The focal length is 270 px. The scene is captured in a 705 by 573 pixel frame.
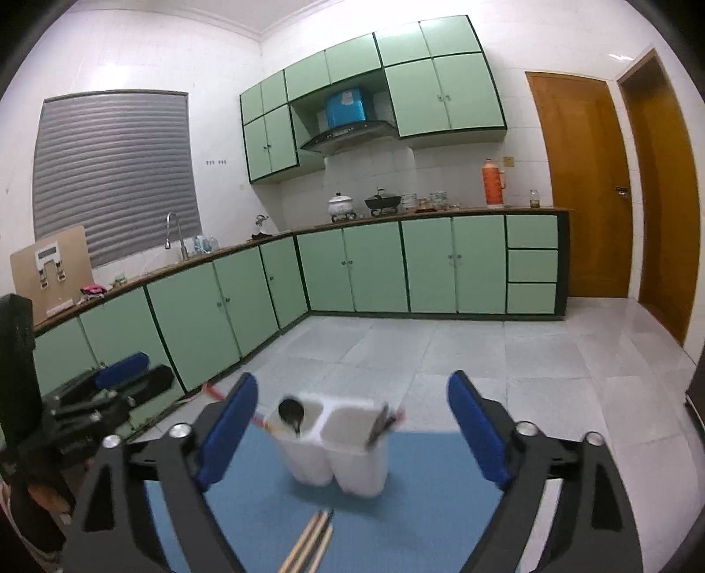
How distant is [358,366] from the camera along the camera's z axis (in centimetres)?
155.2

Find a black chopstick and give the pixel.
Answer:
(379,426)

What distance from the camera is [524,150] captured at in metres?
1.64

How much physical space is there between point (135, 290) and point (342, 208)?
1705mm

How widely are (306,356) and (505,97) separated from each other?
2617 millimetres

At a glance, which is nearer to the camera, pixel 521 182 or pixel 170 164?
pixel 170 164

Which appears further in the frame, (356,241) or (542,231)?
(356,241)

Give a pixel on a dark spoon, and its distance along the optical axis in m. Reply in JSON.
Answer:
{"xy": [291, 412], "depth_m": 0.341}

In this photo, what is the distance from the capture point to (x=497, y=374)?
1209 millimetres

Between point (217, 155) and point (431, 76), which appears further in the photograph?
point (217, 155)

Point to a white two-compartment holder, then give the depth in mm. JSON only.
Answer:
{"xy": [339, 445], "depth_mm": 263}

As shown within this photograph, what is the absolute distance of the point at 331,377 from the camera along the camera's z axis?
4.879 ft

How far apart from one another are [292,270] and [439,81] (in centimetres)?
192.1

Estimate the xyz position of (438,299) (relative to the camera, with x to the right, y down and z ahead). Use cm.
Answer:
(62.5, -0.4, 191.1)

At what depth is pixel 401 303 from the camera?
6.748 feet

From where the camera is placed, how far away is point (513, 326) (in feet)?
5.35

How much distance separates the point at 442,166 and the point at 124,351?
102.17 inches

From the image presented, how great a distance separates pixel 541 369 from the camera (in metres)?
1.14

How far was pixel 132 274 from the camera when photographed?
1.43 metres

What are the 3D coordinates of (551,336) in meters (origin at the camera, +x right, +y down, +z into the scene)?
(1.285, 0.231, 1.397)
